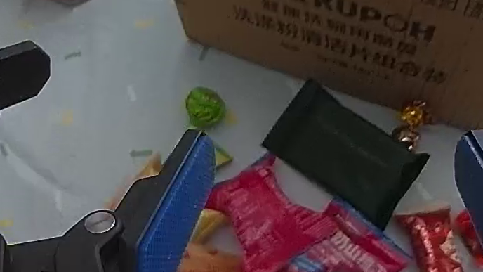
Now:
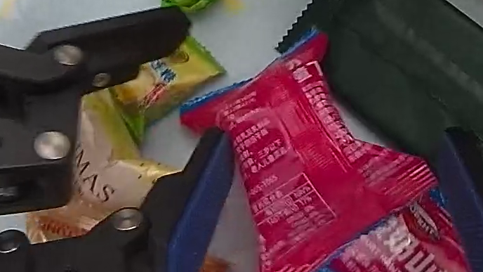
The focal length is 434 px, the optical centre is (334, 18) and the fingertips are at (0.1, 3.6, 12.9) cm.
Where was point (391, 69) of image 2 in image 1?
[327, 152]
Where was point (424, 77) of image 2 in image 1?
[346, 154]
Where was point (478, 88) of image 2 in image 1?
[375, 158]
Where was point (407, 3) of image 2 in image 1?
[334, 115]
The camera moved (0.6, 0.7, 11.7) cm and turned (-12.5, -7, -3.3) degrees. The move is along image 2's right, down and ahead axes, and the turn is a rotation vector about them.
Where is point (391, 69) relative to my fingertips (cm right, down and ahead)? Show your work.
Match in image 1: (327, 152)
Lens distortion: small
Corrected for the turn = (327, 152) rotated by (12.5, 7, 3.3) degrees = (375, 55)
Shift in x = 375 − 391 = -16 px
Pixels from centre = 375 − 334 = 41 px
Depth = (focal length × move right − pixels from centre × move ahead) ÷ shift = (434 × 0.6 − 41 × 11.7) ÷ (-16) = (260.4 − 479.7) ÷ (-16) = -219.3 ÷ (-16) = 13.7 cm
Right of the camera = (x − centre x) × depth ÷ focal length = (391 − 334) × 13.7 ÷ 434 = 1.8 cm
Down from the camera = (y − centre y) × depth ÷ focal length = (69 − 18) × 13.7 ÷ 434 = 1.6 cm
Offset = (right, down, depth) − fingertips = (1.8, 1.6, 13.7) − (0.1, 3.6, 12.9) = (1.7, -2.0, 0.8) cm
Between the fingers? maybe
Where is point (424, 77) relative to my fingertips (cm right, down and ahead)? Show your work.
Match in image 1: (346, 154)
Lens distortion: small
Corrected for the turn = (346, 154) rotated by (12.5, 7, 3.3) degrees = (393, 58)
Shift in x = 393 − 424 = -31 px
Pixels from centre = 393 − 334 = 59 px
Depth = (focal length × move right − pixels from centre × move ahead) ÷ shift = (434 × 0.6 − 59 × 11.7) ÷ (-31) = (260.4 − 690.3) ÷ (-31) = -429.9 ÷ (-31) = 13.9 cm
Right of the camera = (x − centre x) × depth ÷ focal length = (424 − 334) × 13.9 ÷ 434 = 2.9 cm
Down from the camera = (y − centre y) × depth ÷ focal length = (77 − 18) × 13.9 ÷ 434 = 1.9 cm
Offset = (right, down, depth) − fingertips = (2.9, 1.9, 13.9) − (0.1, 3.6, 12.9) = (2.8, -1.7, 1.0) cm
Between the fingers? maybe
